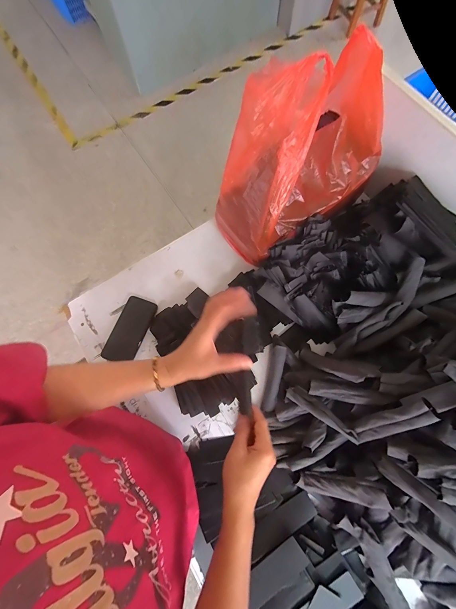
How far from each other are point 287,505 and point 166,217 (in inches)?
62.58

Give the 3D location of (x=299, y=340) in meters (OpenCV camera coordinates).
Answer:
(0.175, 0.088, 0.644)

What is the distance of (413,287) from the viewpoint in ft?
1.740

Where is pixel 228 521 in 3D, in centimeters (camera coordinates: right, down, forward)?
(0.1, 28.4, 34.3)

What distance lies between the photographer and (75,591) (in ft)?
0.611

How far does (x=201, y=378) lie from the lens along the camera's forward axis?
39.0cm

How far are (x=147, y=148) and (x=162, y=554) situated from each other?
1.932m

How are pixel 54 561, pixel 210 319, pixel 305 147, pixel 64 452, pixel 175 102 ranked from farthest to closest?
pixel 175 102, pixel 305 147, pixel 210 319, pixel 64 452, pixel 54 561

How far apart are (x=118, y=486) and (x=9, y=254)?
1990 millimetres

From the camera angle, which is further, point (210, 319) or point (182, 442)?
point (182, 442)

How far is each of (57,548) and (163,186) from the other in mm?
1775

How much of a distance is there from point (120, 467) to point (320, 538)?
0.446 m

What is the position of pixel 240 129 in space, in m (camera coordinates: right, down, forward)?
(0.024, -0.321, 0.480)

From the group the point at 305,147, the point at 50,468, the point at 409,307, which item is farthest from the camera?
the point at 409,307

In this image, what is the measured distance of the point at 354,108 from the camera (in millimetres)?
457

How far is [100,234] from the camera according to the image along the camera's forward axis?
1.585 metres

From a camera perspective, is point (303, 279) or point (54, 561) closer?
point (54, 561)

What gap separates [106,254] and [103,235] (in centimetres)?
11.2

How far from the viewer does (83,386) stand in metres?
0.351

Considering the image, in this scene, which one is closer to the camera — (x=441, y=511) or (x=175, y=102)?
(x=441, y=511)

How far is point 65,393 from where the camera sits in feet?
1.097

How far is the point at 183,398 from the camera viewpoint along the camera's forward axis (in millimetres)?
598

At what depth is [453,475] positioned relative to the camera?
15.21 inches
